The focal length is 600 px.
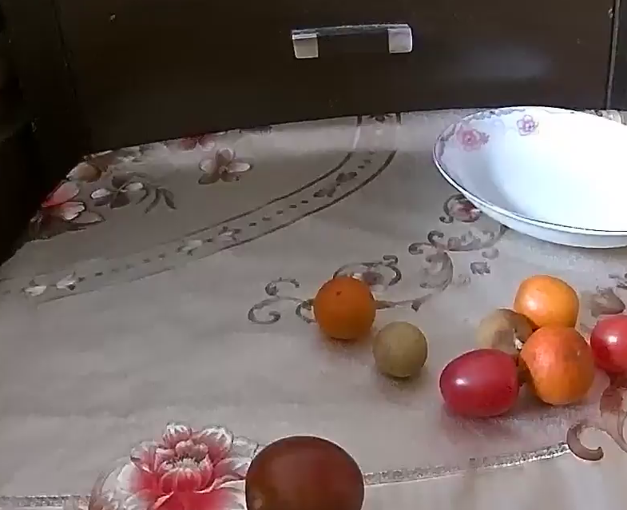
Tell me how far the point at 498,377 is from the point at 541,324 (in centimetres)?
5.0

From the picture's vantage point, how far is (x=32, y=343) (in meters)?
0.306

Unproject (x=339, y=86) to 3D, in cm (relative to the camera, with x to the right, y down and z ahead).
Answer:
(2.2, -13.9, 47.5)

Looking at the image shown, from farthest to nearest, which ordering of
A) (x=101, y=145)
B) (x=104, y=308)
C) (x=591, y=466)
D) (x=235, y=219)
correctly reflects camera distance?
(x=101, y=145)
(x=235, y=219)
(x=104, y=308)
(x=591, y=466)

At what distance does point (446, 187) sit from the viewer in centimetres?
42.0

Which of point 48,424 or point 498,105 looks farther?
point 498,105

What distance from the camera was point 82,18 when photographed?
16.92 inches

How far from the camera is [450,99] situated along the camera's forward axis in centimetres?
48.2

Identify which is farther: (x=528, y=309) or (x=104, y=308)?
(x=104, y=308)

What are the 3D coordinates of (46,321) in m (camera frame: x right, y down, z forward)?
(-0.156, 0.034, 0.322)

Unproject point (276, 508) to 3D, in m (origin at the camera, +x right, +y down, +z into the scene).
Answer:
(-0.012, 0.083, 0.183)

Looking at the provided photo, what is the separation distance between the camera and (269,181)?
44.1 cm

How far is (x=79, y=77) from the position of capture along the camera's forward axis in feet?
1.491

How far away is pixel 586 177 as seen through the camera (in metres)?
0.406

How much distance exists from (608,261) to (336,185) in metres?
0.194

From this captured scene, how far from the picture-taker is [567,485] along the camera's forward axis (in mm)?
212

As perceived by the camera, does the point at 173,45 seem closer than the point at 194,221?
No

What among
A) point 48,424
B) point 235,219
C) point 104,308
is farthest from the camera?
point 235,219

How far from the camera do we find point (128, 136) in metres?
0.484

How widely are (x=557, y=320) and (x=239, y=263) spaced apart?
187 millimetres

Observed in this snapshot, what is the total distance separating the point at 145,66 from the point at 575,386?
391 millimetres

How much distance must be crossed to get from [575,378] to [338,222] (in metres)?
0.194

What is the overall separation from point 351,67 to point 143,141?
0.182 metres
